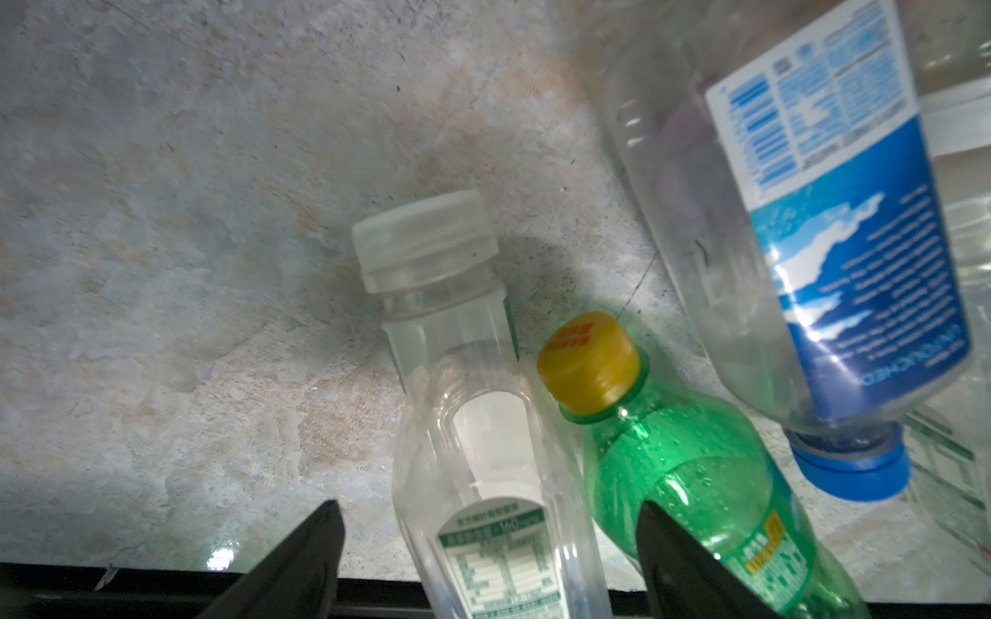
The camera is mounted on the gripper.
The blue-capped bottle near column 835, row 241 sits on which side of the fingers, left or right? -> Right
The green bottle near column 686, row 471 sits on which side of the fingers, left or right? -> Right
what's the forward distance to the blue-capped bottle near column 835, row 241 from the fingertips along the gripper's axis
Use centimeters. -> Approximately 1.8 cm
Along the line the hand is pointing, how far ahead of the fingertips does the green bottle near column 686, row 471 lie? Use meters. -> Approximately 0.010 m
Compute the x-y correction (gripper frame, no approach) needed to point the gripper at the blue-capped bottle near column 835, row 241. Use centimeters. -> 8.2 cm right; 6.6 cm up
